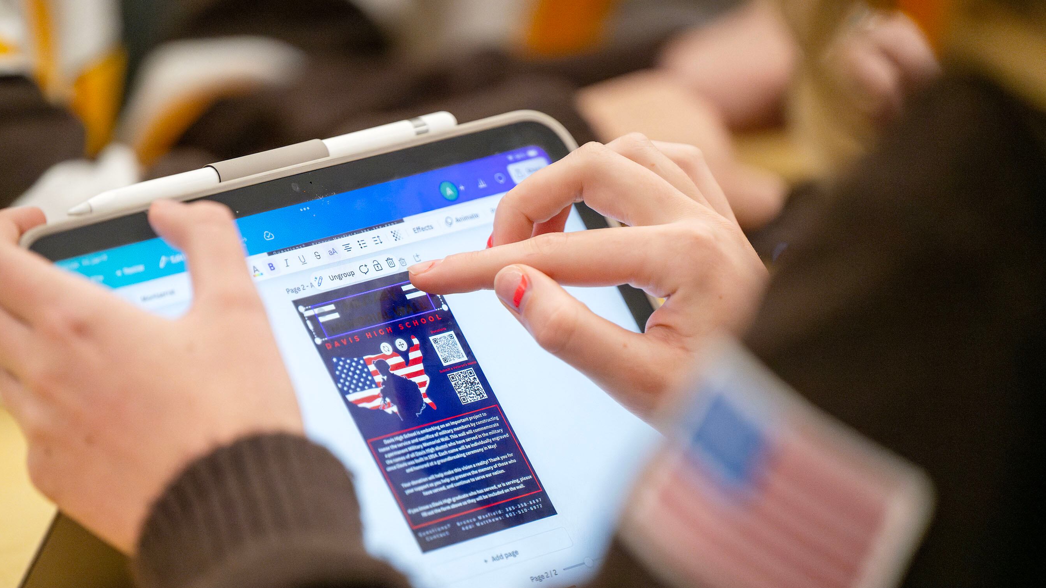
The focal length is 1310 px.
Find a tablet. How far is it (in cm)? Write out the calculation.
Position in the image: (416, 361)
Edges: (252, 178), (598, 557)
Size in the image = √((598 - 252)² + (557 - 178)²) = 513 px
Actual size ≈ 20.6 cm
Depth = focal length × actual size / size in the image = 1310 × 20.6 / 513 = 52.6 cm
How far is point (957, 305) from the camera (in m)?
0.336
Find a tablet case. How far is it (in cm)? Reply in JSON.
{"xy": [91, 565], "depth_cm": 51.7}
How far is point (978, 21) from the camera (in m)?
0.344
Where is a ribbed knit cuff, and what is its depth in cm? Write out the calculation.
Position in the image: (242, 512)
Edges: (134, 558), (343, 467)
Size in the image = √((343 - 134)² + (558 - 467)²) = 228 px
Actual size ≈ 7.3 cm
Depth = focal length × actual size / size in the image = 1310 × 7.3 / 228 = 41.9 cm
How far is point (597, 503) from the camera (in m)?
0.525
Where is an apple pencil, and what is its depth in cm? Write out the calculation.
Position in the image: (266, 164)
Edges: (69, 213), (452, 118)
Size in the image = √((452 - 69)² + (213 - 118)²) = 395 px
Actual size ≈ 16.3 cm
Depth = focal length × actual size / size in the image = 1310 × 16.3 / 395 = 54.1 cm
